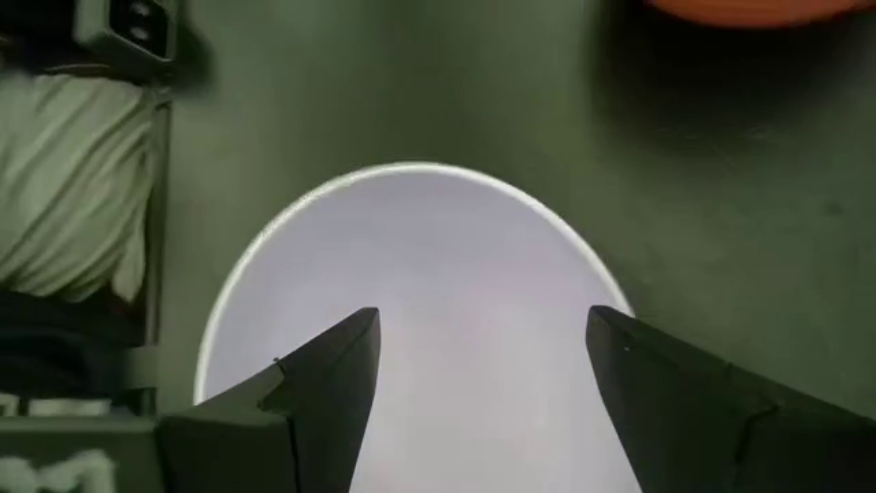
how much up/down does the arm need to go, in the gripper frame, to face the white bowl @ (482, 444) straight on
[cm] down 8.9
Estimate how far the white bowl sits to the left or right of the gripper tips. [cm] right 0.8
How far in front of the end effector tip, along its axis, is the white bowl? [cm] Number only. 5.1
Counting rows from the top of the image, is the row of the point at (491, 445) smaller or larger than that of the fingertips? larger
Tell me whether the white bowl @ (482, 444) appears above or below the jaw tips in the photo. below
